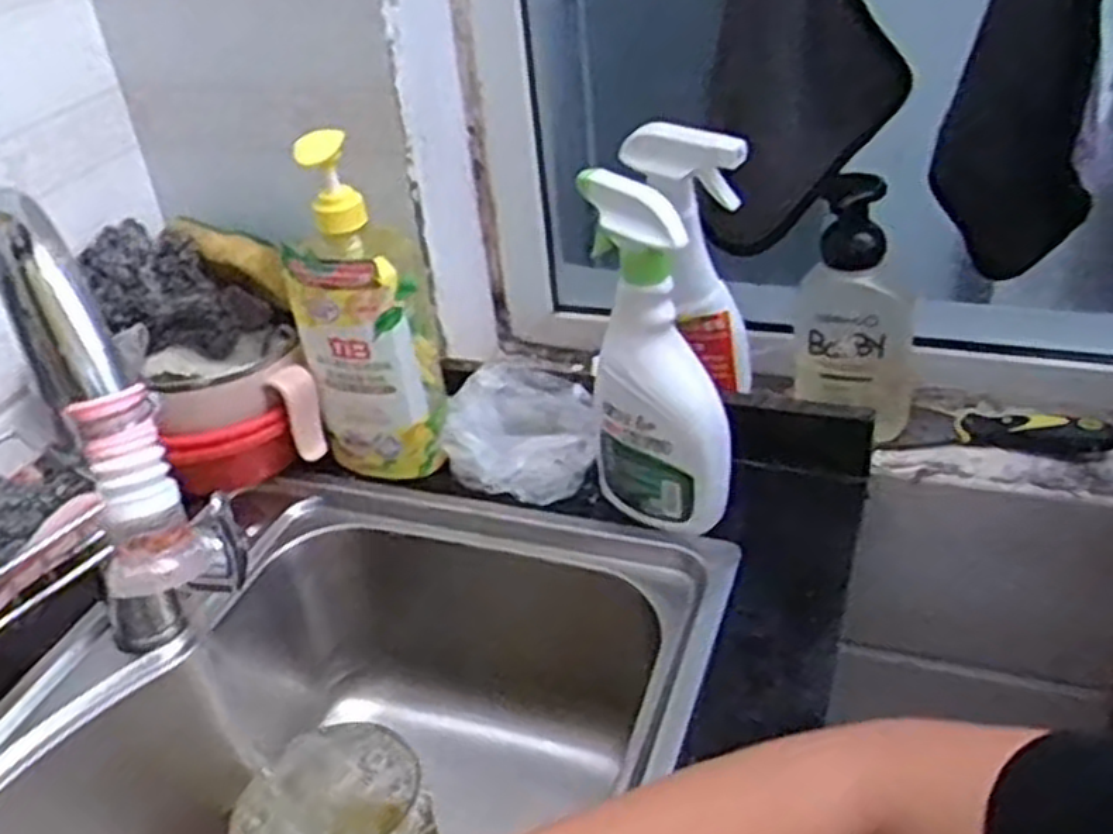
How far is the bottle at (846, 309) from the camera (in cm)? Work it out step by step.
Endpoints: (875, 174), (875, 445)
True size ≈ 20.5 cm
Size in pixels = 445 - 174 = 271 px
Focal length ≈ 1020 px
Distance from the camera = focal length * true size / size in pixels = 1020 * 20.5 / 271 = 77.2 cm
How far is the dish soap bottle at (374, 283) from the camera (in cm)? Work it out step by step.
Endpoints: (316, 129), (411, 481)
True size ≈ 27.3 cm
Size in pixels = sqrt((411 - 316)^2 + (481 - 129)^2) = 365 px
Distance from the camera = focal length * true size / size in pixels = 1020 * 27.3 / 365 = 76.3 cm
